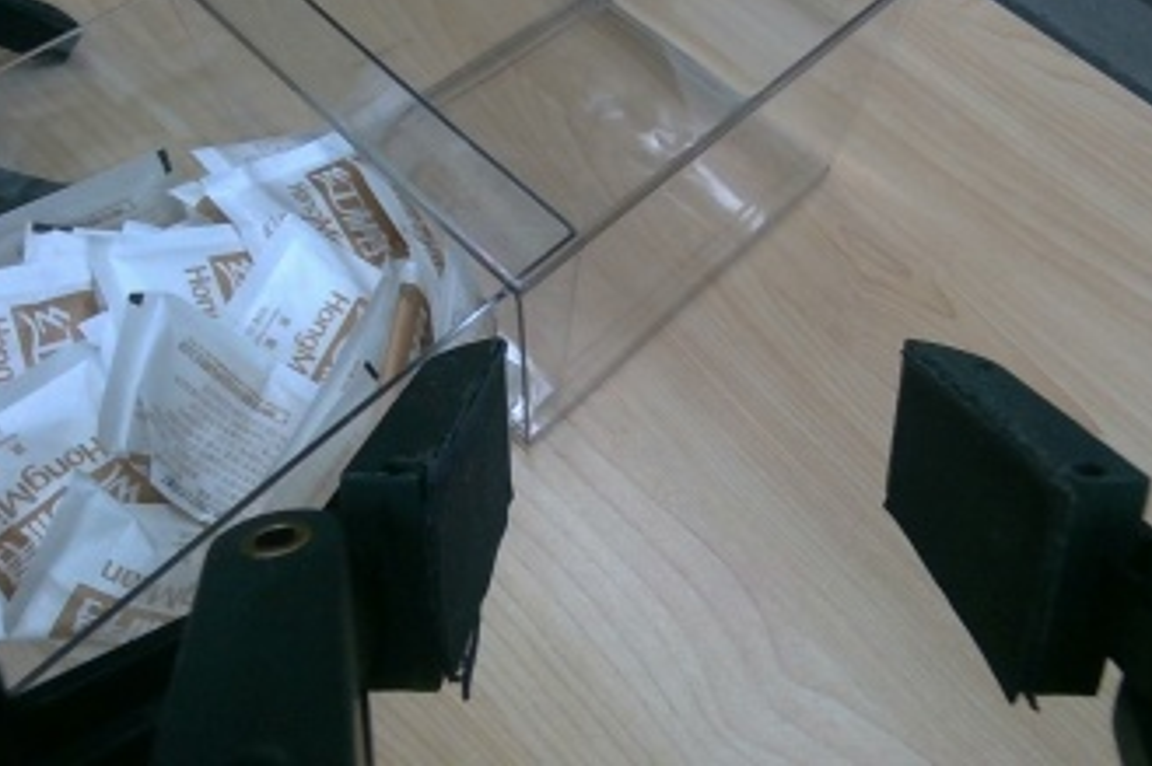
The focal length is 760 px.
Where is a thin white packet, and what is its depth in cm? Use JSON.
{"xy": [208, 403], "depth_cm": 19.9}
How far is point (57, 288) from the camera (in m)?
0.22
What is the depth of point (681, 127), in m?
0.35
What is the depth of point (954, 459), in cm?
8.8
